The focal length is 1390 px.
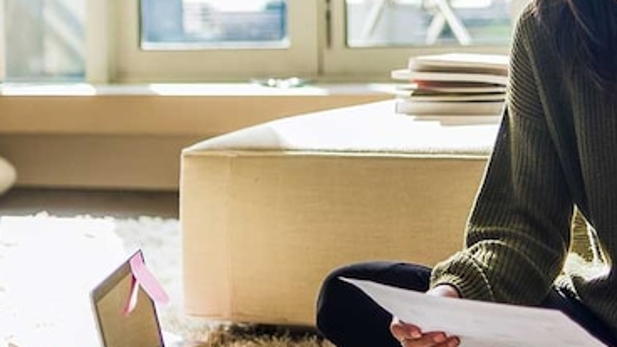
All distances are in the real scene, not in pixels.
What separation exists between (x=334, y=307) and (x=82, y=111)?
317cm

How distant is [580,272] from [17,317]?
130 cm

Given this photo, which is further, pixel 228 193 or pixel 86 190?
pixel 86 190

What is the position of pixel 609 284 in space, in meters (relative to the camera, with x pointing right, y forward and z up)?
(0.39, 1.77, -0.14)

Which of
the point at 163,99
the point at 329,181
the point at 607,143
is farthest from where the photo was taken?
the point at 163,99

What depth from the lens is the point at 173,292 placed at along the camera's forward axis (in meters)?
2.93

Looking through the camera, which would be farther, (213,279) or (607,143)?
(213,279)

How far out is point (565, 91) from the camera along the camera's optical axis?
178 centimetres

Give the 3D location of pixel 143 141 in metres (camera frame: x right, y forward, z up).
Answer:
(-0.60, 5.08, 0.12)

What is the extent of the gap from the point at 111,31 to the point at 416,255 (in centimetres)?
329

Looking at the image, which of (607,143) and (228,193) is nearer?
(607,143)

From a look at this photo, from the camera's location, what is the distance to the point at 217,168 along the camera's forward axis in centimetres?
249

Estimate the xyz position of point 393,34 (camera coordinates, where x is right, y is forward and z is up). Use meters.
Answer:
(0.31, 5.08, 0.51)

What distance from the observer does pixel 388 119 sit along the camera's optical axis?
2.86m

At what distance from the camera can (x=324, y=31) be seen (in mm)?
5142

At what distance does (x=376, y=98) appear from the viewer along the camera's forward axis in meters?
4.30

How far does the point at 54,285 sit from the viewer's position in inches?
121

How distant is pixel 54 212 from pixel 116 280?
266 centimetres

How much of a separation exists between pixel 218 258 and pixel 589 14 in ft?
3.28

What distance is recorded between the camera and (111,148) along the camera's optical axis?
5131 mm

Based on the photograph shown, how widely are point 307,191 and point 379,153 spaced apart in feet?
0.48

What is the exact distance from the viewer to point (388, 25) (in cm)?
508

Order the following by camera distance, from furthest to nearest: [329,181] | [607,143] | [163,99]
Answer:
1. [163,99]
2. [329,181]
3. [607,143]
